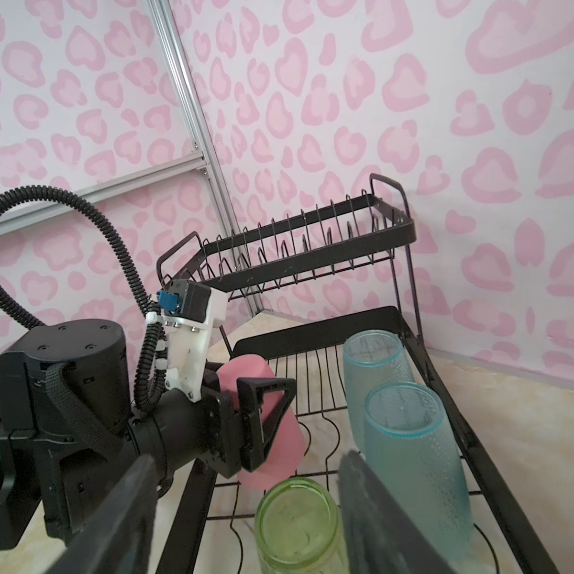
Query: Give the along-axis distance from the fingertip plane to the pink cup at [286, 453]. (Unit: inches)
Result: 5.8 inches.
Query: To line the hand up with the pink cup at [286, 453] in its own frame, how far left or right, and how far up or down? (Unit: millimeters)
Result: You'd move 44 millimeters right and 185 millimeters down.
